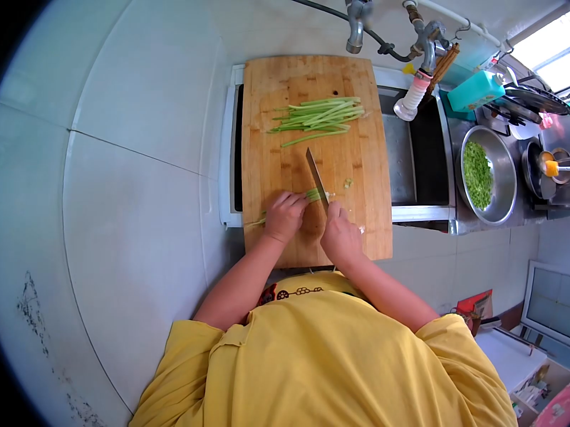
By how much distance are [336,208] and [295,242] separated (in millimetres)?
152

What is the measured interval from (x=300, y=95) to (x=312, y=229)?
1.098ft

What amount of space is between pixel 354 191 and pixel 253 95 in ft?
1.159

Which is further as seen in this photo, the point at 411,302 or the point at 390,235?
the point at 390,235

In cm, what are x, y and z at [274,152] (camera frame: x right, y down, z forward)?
(-2.7, -14.4, 50.3)

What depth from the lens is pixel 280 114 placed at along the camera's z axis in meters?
0.500

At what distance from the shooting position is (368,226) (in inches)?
19.53

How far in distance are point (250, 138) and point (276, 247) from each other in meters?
0.268

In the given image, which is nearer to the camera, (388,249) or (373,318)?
(373,318)

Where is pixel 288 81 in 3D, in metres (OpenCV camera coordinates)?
(0.000, -0.343, 0.498)

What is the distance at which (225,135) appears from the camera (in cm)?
52.1

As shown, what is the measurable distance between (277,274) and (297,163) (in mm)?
305

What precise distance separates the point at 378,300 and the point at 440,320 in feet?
0.379

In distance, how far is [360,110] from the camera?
47.7 centimetres

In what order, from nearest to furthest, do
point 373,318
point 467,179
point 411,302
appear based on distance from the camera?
1. point 373,318
2. point 411,302
3. point 467,179

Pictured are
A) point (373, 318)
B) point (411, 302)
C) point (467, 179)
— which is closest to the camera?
point (373, 318)

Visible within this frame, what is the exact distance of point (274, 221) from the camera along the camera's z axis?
439 mm

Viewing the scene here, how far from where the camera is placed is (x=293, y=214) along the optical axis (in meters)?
0.416

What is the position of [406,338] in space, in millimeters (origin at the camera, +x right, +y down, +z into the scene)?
(133, 144, 190)

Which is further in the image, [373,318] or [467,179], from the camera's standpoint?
[467,179]

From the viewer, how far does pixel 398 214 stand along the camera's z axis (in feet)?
1.728

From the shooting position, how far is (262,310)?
335 millimetres

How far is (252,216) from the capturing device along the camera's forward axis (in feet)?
1.672
